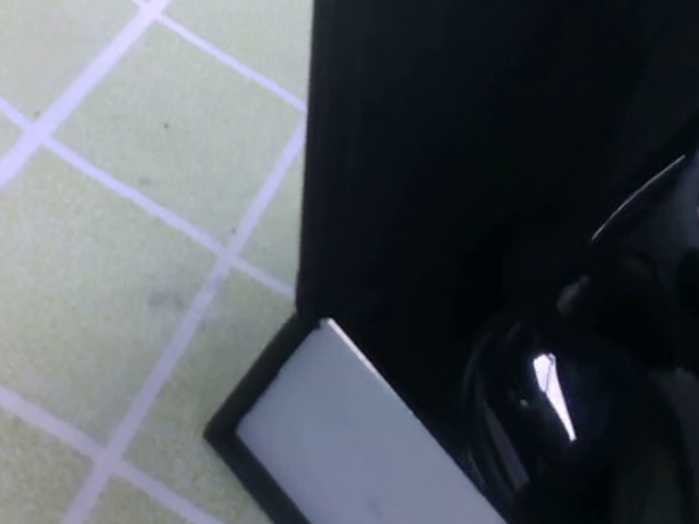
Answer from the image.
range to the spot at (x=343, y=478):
150 millimeters
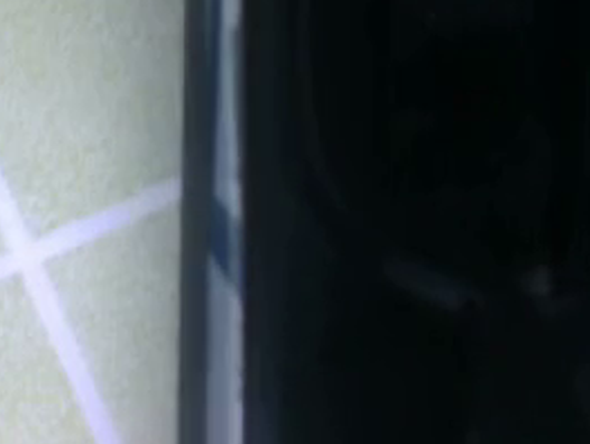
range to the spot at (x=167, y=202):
163 millimeters
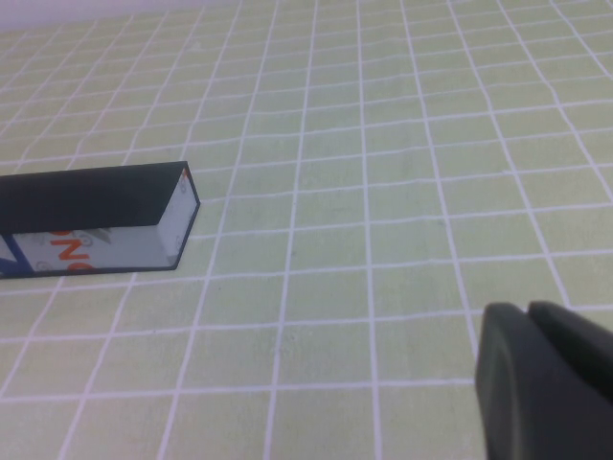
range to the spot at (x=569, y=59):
478 millimeters
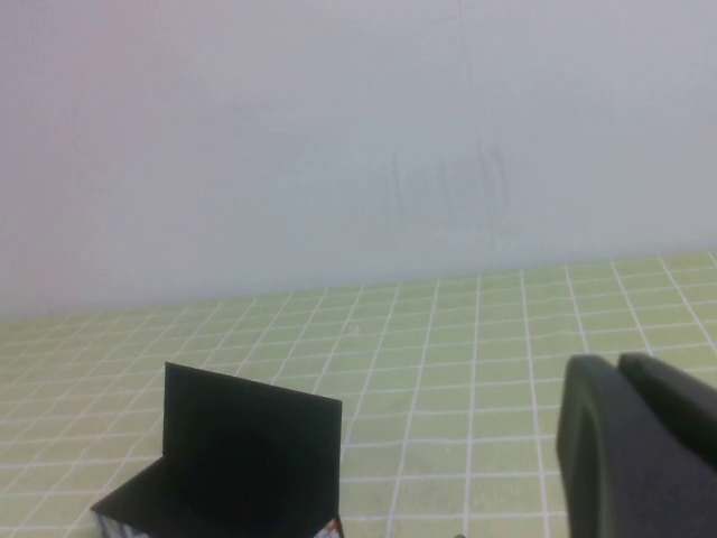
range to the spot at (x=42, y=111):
840 millimeters
